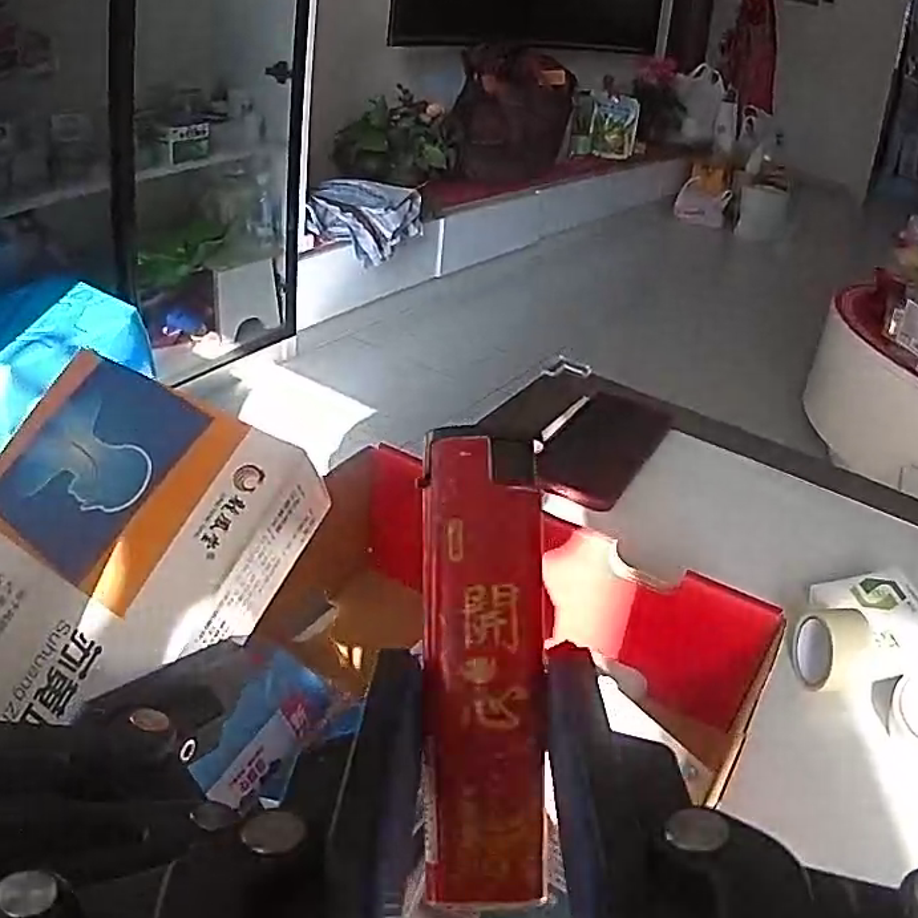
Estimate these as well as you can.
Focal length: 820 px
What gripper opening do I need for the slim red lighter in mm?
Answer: 16mm
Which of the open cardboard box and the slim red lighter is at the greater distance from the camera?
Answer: the open cardboard box
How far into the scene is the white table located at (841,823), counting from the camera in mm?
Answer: 367mm
